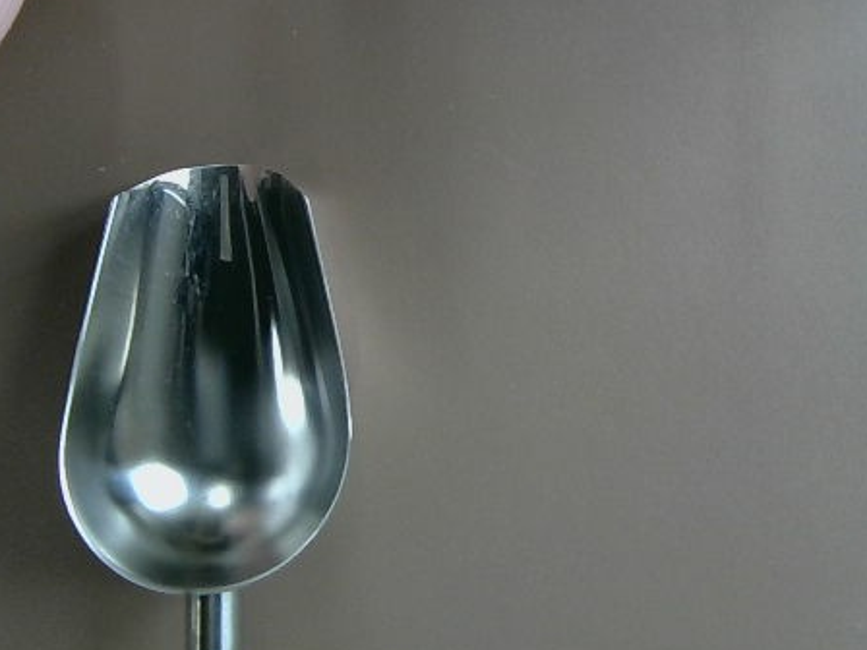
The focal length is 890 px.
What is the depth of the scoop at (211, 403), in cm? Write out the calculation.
Real size ≈ 14.9 cm
Endpoints: (178, 591), (253, 168)
Size in pixels = √((253 - 178)² + (591 - 168)²) = 430 px
Depth = focal length × real size / size in pixels = 890 × 14.9 / 430 = 30.8 cm
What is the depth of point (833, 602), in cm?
35.9
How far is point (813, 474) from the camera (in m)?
0.358
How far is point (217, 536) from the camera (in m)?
0.317
